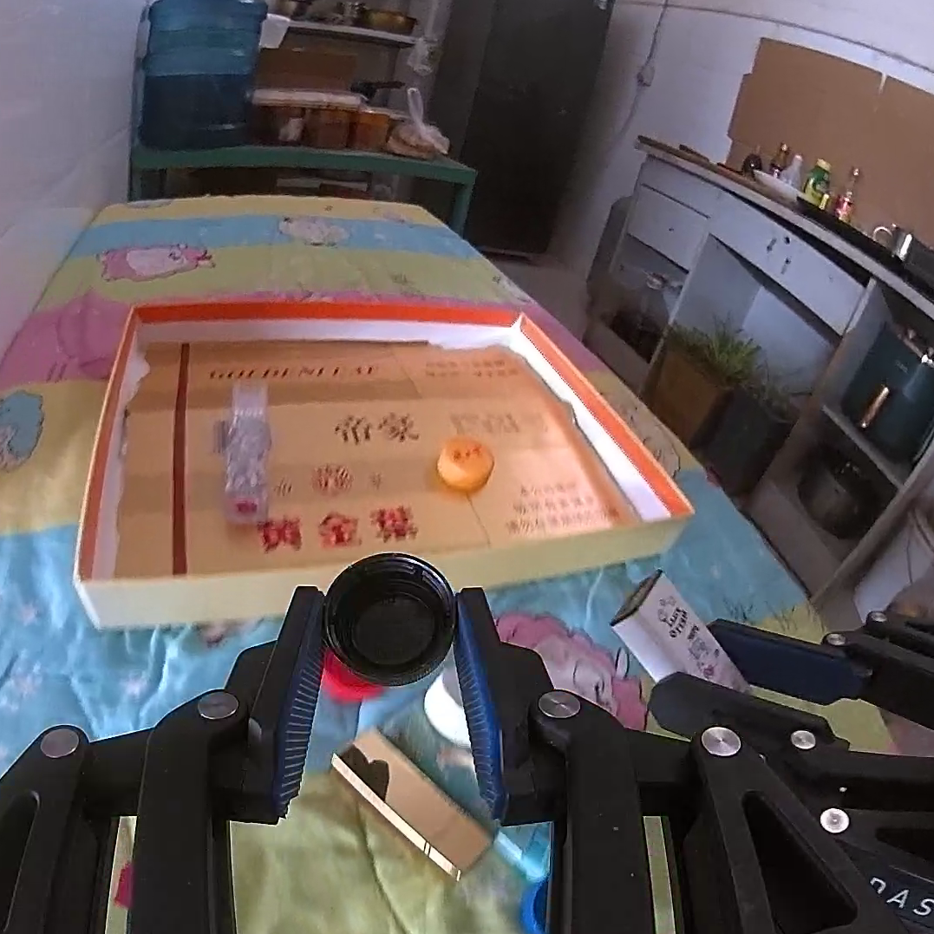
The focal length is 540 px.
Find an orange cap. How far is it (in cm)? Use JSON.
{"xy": [464, 465], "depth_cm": 28.6}
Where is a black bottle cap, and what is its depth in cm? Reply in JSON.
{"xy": [391, 620], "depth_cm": 12.3}
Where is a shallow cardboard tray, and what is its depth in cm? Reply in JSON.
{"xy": [259, 576], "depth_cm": 18.7}
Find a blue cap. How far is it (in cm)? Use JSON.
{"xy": [534, 906], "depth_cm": 12.7}
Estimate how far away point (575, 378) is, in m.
0.360
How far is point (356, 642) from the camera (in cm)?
12.0
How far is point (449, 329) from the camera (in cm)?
40.9
